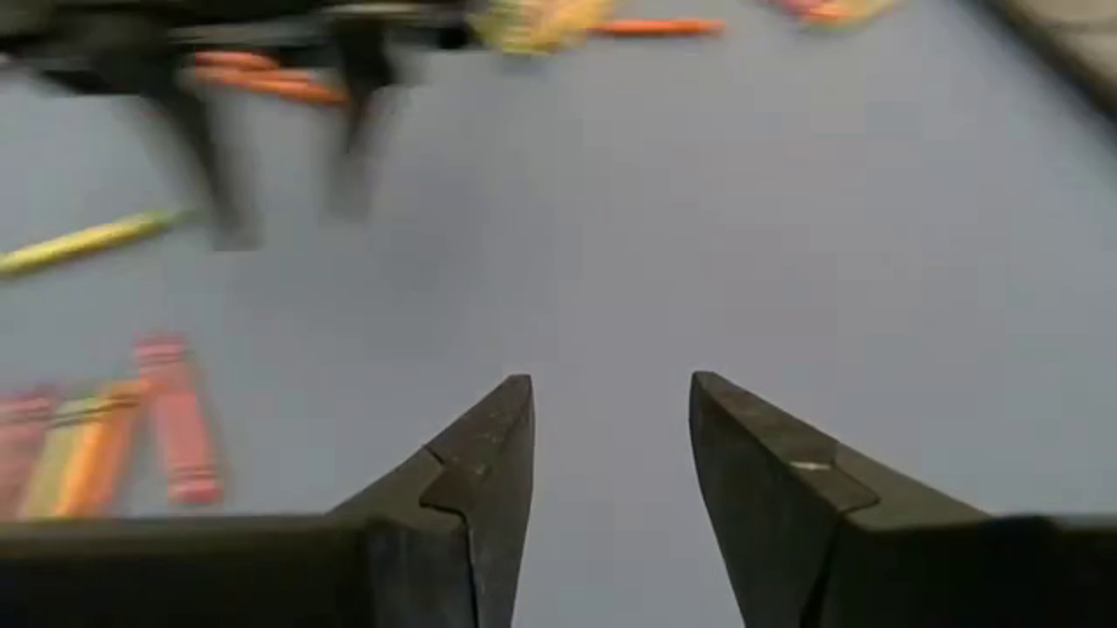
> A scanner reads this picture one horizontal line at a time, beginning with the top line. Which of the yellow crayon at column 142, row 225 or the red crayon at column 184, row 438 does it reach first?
the yellow crayon
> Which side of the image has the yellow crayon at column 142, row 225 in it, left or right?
left
